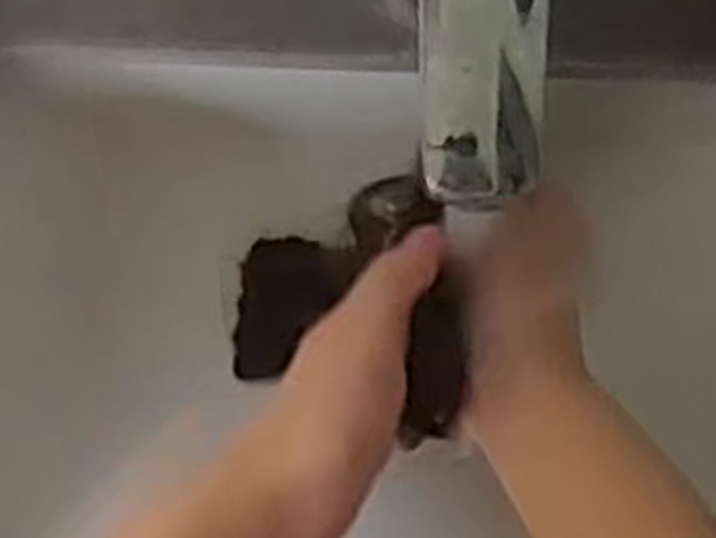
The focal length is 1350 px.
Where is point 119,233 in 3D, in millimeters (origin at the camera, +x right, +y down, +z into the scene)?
(-106, -15, 596)

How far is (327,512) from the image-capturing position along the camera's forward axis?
0.38 meters

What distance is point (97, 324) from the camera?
58.5cm

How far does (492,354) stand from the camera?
1.390 feet

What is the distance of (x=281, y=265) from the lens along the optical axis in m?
0.63

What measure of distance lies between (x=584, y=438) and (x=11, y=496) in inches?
9.78

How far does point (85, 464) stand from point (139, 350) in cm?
5.7

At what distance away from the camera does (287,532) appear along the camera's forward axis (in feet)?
1.22

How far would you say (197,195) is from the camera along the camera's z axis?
0.62 m

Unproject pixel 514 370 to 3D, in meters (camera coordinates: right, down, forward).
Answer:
(0.049, 0.032, 0.420)

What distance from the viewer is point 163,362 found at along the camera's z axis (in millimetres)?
602

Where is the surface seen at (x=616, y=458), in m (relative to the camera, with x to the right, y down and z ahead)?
(0.078, 0.057, 0.405)

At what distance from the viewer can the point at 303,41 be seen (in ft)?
1.67

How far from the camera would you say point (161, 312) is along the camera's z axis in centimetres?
60.5

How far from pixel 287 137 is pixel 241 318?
0.283ft
